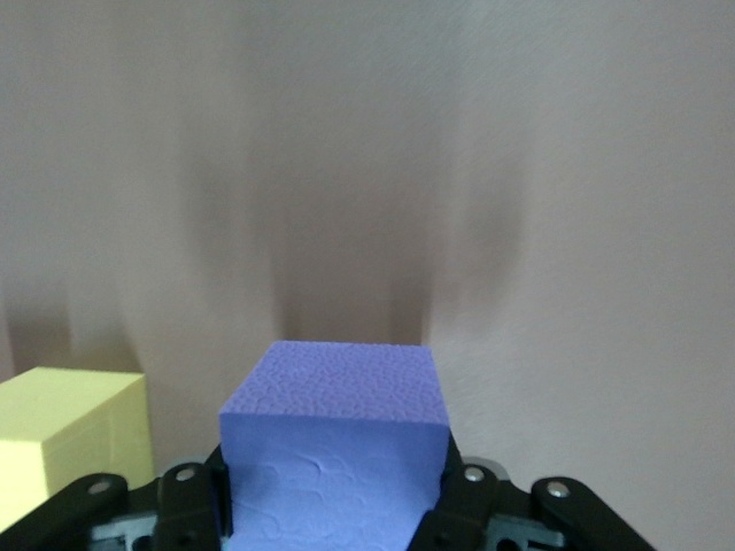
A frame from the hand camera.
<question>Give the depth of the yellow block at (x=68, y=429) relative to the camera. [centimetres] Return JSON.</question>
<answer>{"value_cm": 17.4}</answer>
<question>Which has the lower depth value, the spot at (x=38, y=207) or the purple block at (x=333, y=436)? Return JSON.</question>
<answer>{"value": "purple block at (x=333, y=436)"}</answer>
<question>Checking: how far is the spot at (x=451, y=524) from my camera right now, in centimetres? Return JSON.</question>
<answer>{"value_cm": 8.9}</answer>
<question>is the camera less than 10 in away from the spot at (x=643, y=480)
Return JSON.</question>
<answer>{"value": true}</answer>
